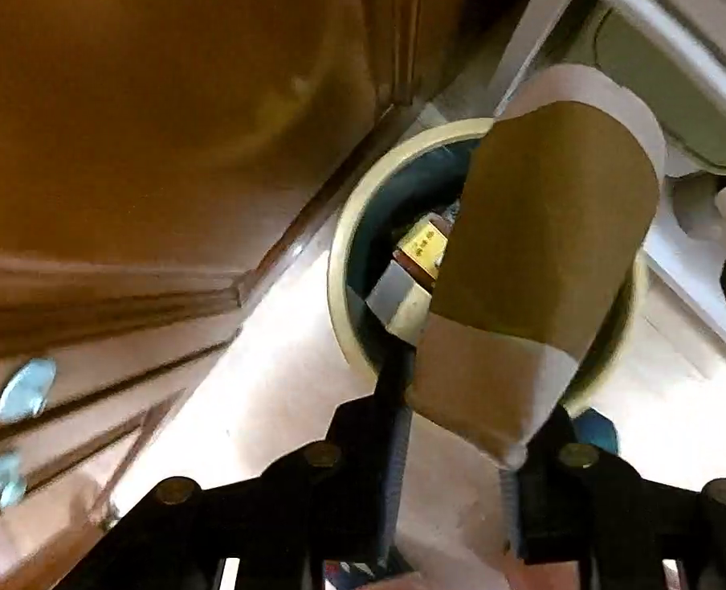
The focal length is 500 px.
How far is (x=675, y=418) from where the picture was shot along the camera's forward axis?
57.3 cm

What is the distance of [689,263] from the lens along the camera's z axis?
0.468 m

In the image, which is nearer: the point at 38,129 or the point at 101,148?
the point at 38,129

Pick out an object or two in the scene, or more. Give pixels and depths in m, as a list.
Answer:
- floor (275,391): 0.659 m
- brown wooden door (107,4): 0.113 m

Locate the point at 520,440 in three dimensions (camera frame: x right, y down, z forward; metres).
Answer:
(0.026, 0.026, 0.079)

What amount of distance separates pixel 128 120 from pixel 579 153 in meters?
0.167

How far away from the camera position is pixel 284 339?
2.134 ft

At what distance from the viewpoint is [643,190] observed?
2.96 inches

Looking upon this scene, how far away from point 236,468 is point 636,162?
2.308 ft

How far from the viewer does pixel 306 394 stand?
0.655 meters

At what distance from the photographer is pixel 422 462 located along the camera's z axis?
633 millimetres

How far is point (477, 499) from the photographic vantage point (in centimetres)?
63.2

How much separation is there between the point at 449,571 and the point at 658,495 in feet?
2.280

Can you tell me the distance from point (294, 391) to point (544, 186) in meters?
0.612

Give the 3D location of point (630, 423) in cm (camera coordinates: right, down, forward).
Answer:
(34.8, 18.4, 58.0)

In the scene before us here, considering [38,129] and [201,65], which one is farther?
[201,65]

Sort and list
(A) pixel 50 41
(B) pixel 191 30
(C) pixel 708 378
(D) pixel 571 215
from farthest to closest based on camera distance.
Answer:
(C) pixel 708 378 → (B) pixel 191 30 → (A) pixel 50 41 → (D) pixel 571 215

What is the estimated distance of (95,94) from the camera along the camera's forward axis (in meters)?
0.142
